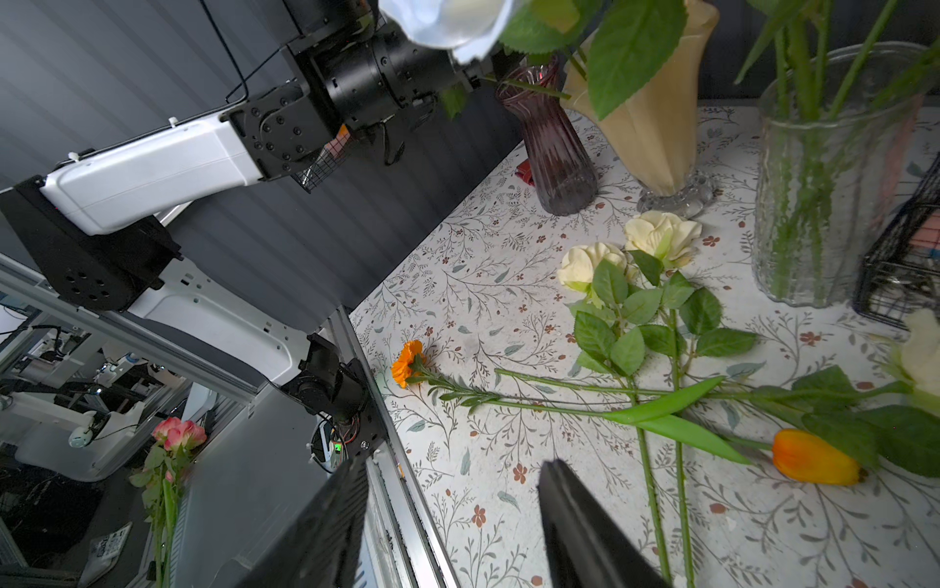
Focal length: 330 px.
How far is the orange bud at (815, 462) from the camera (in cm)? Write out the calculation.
Real size ~ 3.1 cm
Edge pixels: (809, 482), (823, 440)
Apparent size = sqrt((823 - 809)**2 + (482 - 440)**2) = 44 px
Distance = focal length * real size / apparent size = 330 * 3.1 / 44 = 23.2 cm
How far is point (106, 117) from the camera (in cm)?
51.5
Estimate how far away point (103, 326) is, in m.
0.590
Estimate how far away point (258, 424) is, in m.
0.719
